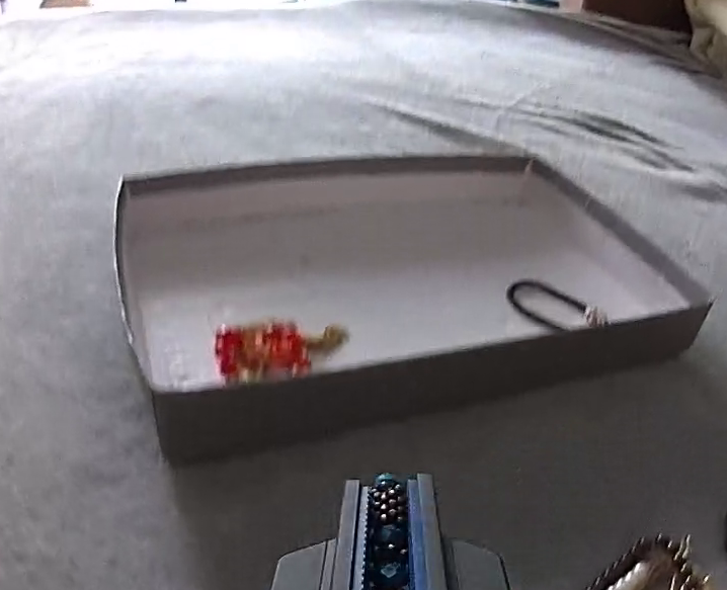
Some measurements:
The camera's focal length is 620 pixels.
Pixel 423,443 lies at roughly 24.7 cm from the camera.
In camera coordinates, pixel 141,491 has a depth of 21.1 cm.
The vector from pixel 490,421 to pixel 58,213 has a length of 30.0 cm.
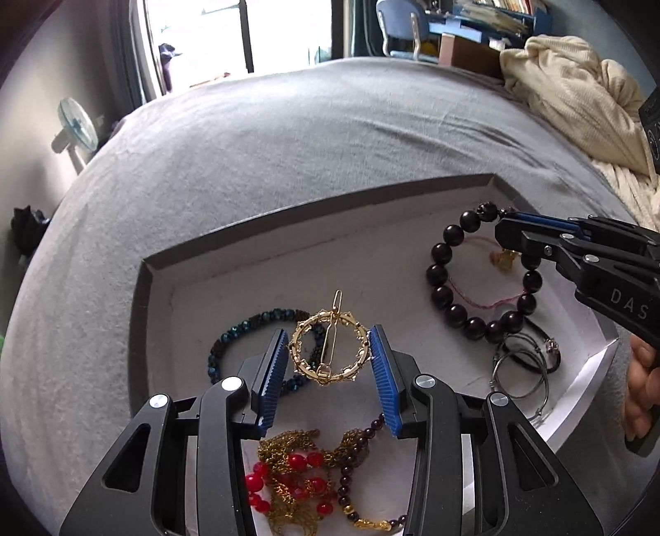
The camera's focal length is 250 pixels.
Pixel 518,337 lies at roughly 13.5 cm from the camera.
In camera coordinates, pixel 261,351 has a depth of 13.3 cm.
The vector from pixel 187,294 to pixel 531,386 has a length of 23.8 cm.
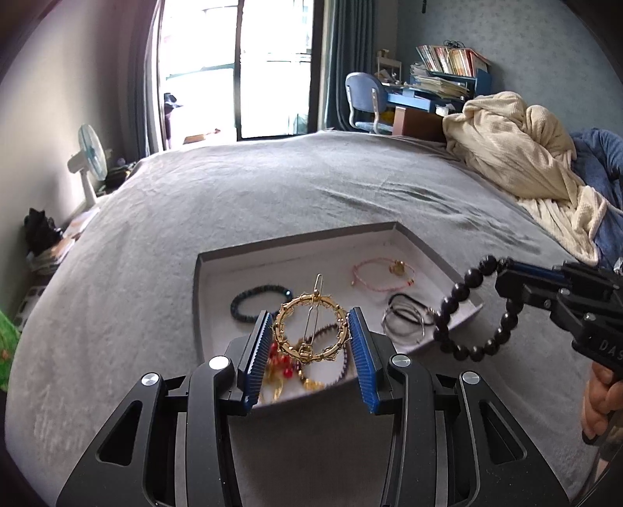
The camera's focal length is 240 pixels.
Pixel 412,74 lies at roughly 147.7 cm from the camera.
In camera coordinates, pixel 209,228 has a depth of 37.1 cm.
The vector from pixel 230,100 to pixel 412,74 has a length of 188.8 cm.
